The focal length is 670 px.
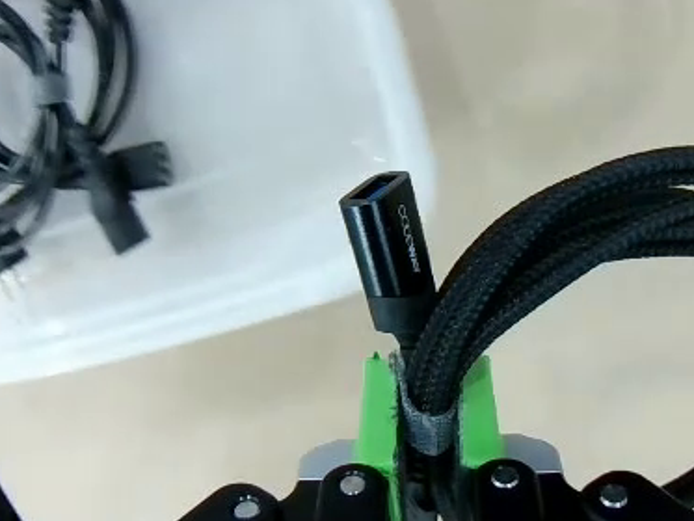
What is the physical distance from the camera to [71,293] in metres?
0.39

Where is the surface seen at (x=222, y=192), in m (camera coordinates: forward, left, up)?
(0.348, 0.066, 0.035)

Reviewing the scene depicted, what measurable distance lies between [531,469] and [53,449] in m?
0.43

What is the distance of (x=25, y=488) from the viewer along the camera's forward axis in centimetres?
46.1

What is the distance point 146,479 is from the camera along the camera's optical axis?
0.43 m

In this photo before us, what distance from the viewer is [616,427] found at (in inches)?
13.91

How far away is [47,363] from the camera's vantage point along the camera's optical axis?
0.28m

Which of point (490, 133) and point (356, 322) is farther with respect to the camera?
point (356, 322)

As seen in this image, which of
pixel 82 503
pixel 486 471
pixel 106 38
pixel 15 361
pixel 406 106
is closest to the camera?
pixel 486 471

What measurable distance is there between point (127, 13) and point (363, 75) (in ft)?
0.42

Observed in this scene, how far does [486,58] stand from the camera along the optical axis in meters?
0.31

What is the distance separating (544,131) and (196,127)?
6.93 inches

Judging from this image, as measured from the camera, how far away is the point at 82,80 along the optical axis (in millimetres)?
333

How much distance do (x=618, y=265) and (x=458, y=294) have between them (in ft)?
0.76

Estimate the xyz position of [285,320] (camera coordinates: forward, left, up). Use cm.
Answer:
(37.1, 3.4, -3.3)

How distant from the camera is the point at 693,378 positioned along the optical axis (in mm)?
336

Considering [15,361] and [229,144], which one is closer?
[15,361]
